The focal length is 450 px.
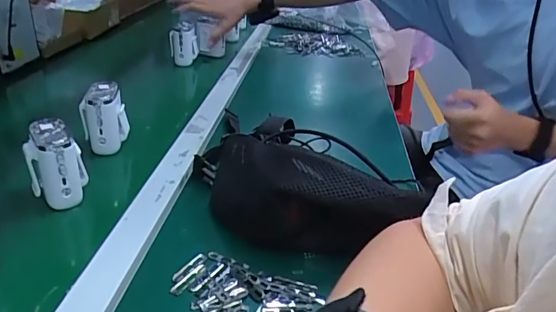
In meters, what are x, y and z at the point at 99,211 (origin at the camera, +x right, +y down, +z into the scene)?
(-0.242, 0.075, 0.603)

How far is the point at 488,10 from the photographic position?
0.714 m

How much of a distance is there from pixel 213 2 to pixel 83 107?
493 mm

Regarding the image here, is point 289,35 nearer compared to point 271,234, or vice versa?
point 271,234

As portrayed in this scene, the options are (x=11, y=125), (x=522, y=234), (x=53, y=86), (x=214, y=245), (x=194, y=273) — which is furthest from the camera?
(x=53, y=86)

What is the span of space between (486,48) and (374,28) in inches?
29.50

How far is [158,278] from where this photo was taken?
0.415 metres

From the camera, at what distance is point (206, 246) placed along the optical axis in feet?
1.519

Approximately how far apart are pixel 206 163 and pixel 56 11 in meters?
0.652

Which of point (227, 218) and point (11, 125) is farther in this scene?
point (11, 125)

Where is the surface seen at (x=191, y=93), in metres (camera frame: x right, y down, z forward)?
(-0.201, -0.144, 1.032)

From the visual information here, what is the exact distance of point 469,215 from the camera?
1.032 ft

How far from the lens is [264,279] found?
414mm

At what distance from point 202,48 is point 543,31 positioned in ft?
2.243

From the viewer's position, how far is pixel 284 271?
42.8 cm

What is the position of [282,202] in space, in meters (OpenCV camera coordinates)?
(0.004, 0.044, 0.426)

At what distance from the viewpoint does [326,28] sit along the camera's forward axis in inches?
47.70

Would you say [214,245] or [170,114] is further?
[170,114]

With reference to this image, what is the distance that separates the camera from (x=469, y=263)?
30.0 cm

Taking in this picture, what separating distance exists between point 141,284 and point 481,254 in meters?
0.284

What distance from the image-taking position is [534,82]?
2.335ft

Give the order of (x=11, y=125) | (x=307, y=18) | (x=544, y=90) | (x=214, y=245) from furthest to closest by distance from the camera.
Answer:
(x=307, y=18) > (x=11, y=125) > (x=544, y=90) > (x=214, y=245)

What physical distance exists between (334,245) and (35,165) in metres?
0.328
